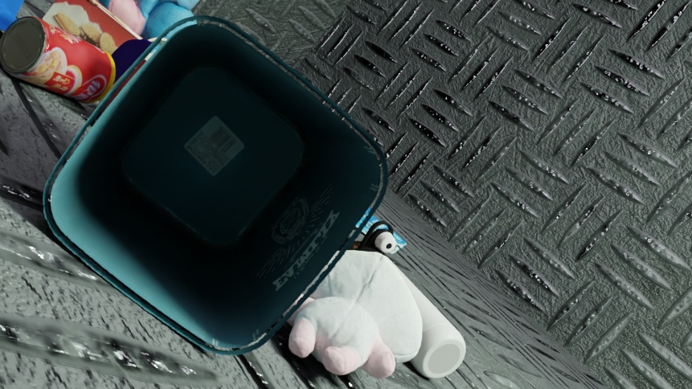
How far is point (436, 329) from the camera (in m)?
0.936
